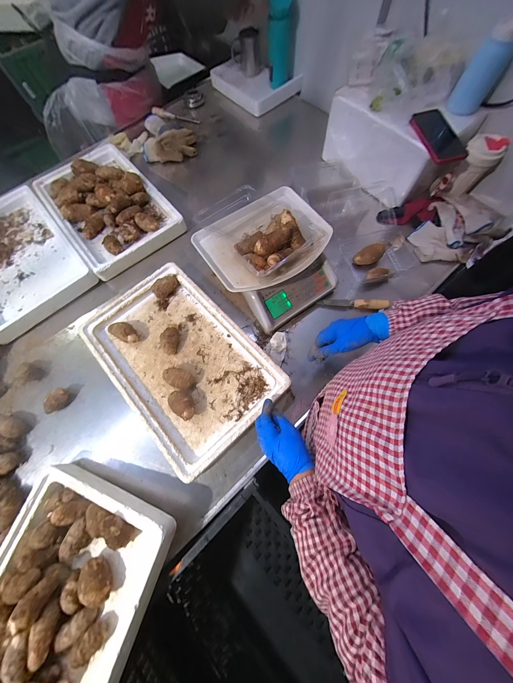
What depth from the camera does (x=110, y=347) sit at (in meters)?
0.603

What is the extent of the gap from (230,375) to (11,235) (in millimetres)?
866

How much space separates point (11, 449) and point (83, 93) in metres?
1.201

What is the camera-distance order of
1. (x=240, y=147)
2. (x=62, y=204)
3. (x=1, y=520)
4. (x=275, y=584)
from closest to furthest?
1. (x=1, y=520)
2. (x=275, y=584)
3. (x=62, y=204)
4. (x=240, y=147)

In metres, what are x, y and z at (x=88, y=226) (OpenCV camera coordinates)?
(-0.517, -0.353, 0.725)

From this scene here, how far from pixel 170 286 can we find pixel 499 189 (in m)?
0.975

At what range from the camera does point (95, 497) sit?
447 mm

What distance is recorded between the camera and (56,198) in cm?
78.7

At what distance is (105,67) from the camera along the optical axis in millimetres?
816

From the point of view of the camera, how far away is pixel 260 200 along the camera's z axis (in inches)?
23.38

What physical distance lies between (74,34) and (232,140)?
1.885 feet

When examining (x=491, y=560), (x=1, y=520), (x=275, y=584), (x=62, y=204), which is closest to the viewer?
(x=491, y=560)

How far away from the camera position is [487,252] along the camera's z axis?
1.531ft

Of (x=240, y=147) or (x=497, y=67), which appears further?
(x=240, y=147)

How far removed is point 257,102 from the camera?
957mm

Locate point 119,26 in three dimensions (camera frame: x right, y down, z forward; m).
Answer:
(-0.464, -1.067, 0.798)

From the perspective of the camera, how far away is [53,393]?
1.806 feet

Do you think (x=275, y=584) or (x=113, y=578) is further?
(x=275, y=584)

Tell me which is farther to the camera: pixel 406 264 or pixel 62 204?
pixel 62 204

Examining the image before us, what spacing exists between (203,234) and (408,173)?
24.16 inches

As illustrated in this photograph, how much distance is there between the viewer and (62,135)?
91.9cm

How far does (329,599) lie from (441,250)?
0.809 metres

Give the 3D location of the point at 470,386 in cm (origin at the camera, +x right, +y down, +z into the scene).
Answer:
(15.0, 3.2, 16.5)
